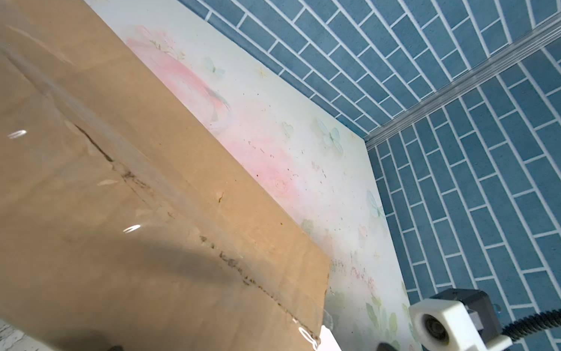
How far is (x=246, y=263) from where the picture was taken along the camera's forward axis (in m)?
0.144

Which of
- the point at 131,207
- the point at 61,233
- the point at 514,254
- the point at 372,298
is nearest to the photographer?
the point at 61,233

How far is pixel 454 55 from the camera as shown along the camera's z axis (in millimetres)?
759

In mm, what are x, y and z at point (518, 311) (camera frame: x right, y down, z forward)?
(508, 275, 583)

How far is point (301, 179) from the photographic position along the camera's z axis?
21.51 inches

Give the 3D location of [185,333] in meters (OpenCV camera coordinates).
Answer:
(-0.043, 0.066, 0.101)

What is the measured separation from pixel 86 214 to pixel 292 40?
0.638 meters

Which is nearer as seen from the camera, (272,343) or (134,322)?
(134,322)

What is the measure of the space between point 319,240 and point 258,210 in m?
0.350

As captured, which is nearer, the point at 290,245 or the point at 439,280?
the point at 290,245

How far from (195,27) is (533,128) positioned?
2.573ft

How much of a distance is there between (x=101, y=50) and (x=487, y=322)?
0.296m

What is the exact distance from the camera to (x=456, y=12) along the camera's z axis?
665 millimetres

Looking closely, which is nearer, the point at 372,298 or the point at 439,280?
the point at 372,298

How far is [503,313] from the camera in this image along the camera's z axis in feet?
1.955

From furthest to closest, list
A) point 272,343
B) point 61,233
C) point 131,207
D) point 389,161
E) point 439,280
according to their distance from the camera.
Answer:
point 389,161 > point 439,280 > point 272,343 > point 131,207 > point 61,233

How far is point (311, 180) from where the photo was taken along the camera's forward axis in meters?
0.575

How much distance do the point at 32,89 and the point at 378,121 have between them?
933mm

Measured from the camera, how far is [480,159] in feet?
2.414

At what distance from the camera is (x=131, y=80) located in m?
0.151

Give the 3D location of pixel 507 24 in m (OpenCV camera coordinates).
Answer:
(0.514, -0.316, 0.710)

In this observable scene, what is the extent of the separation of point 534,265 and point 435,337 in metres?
0.605

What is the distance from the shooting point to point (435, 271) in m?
0.713
